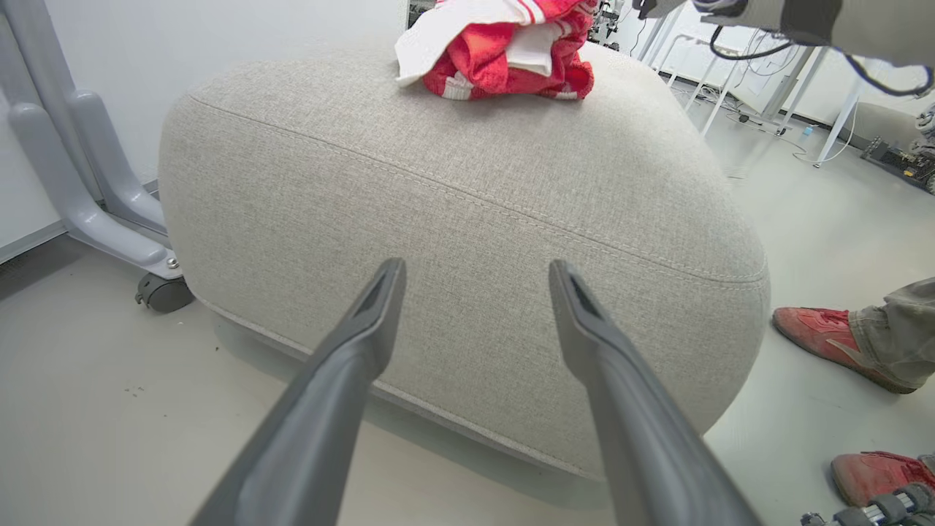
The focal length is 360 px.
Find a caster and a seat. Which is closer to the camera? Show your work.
Caster: at (166, 294), depth ≈ 46.2 cm
Seat: at (452, 219), depth ≈ 24.3 cm
Comparison: 24.3 < 46.2
Closer to the camera: seat
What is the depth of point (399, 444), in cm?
41.7
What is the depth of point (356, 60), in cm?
33.9
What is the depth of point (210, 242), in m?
0.310
